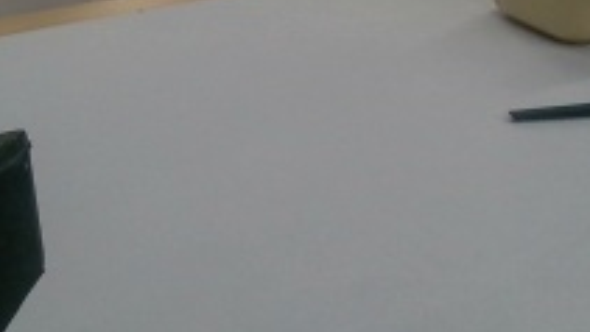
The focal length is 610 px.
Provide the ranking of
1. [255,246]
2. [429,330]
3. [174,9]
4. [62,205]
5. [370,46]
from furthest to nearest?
[174,9]
[370,46]
[62,205]
[255,246]
[429,330]

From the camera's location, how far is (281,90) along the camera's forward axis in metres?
0.336

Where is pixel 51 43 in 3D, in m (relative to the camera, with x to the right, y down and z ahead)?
(-0.163, -0.082, 0.395)

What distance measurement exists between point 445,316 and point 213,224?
9.6 cm

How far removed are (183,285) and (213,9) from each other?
269 millimetres

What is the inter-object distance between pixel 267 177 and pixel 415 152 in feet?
0.232

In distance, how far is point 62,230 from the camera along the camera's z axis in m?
0.244

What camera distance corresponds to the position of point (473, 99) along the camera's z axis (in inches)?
12.72

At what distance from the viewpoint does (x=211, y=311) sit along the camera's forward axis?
21.1cm

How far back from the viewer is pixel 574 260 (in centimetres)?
22.7

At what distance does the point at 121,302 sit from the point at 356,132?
14.2 cm

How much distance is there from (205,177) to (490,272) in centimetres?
12.6

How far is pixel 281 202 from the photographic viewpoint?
0.845ft

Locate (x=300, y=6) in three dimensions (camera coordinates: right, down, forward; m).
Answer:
(0.004, -0.116, 0.436)

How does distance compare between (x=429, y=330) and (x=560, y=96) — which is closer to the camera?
(x=429, y=330)

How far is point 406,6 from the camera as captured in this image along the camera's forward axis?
0.433 m

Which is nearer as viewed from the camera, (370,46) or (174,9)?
(370,46)

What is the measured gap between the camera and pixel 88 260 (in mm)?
230

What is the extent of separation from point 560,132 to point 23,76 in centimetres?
29.9

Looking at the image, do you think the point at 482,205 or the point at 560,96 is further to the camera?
the point at 560,96

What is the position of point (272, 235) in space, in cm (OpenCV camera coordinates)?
(-0.9, 2.7, 24.1)

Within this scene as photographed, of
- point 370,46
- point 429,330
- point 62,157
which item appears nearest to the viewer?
point 429,330

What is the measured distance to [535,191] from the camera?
260 millimetres
